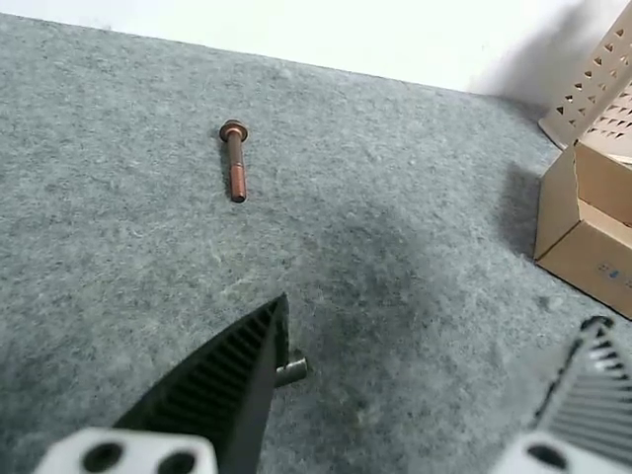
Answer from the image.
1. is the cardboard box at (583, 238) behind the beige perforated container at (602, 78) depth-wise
Nope
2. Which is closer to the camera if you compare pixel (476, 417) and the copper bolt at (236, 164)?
Pixel (476, 417)
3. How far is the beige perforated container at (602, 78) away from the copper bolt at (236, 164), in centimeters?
43 centimeters
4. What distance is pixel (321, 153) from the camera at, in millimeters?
367 millimeters
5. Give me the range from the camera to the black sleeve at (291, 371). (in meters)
0.22 meters
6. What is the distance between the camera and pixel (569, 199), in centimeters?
36 centimeters
